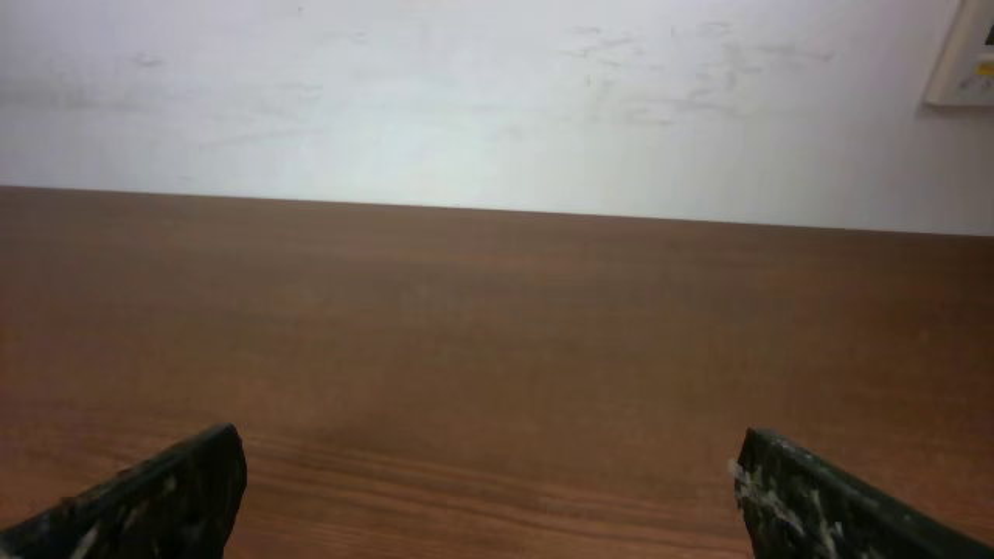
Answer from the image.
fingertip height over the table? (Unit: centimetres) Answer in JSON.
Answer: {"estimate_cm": 17.0}
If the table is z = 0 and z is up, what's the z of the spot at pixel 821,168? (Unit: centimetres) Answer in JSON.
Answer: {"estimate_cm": 6.9}
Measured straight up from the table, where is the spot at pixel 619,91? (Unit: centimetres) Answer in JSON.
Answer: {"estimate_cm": 14.6}
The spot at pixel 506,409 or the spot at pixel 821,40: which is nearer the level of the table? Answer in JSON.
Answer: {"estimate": "spot at pixel 506,409"}
